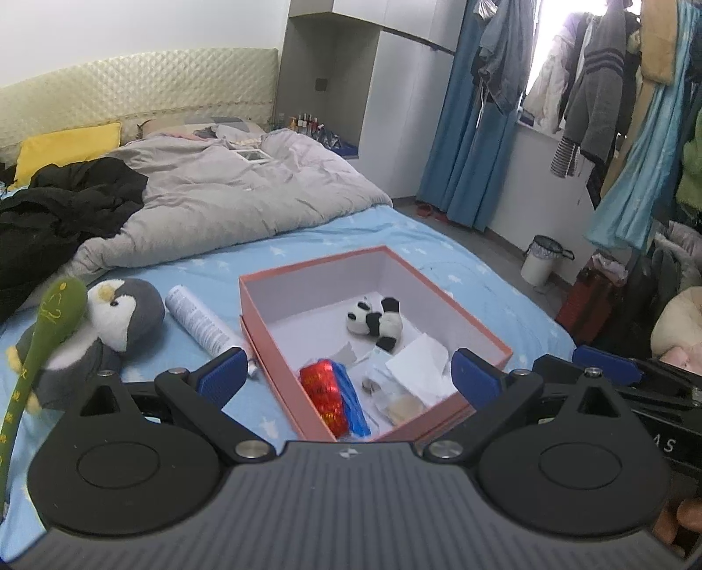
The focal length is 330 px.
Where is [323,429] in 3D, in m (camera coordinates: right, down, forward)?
(-0.029, 0.166, 0.325)

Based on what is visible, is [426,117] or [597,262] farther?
[426,117]

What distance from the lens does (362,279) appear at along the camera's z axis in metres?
0.68

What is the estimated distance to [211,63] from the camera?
1.49m

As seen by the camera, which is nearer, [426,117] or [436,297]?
[436,297]

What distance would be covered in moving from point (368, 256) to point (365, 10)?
1605 mm

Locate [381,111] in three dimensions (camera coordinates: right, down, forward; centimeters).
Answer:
(19.4, -104.5, 190.4)

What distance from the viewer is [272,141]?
131.3 centimetres

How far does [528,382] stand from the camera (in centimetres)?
8.4

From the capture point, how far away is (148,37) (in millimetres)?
1205

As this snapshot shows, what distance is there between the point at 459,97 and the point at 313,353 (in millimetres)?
2275

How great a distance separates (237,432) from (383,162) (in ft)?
7.52

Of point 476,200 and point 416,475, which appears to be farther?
point 476,200

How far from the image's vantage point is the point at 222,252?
750mm

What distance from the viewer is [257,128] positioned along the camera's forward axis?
163.5 centimetres

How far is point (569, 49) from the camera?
101.0 cm

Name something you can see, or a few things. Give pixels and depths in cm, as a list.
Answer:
- open orange box (272, 281): 55.7 cm
- bin (542, 259): 187.5 cm
- grey duvet (228, 202): 75.8 cm
- small panda plush (375, 321): 57.8 cm
- grey penguin plush (118, 311): 42.3 cm
- white tube (197, 322): 50.9 cm

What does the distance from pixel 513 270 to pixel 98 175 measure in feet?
7.65
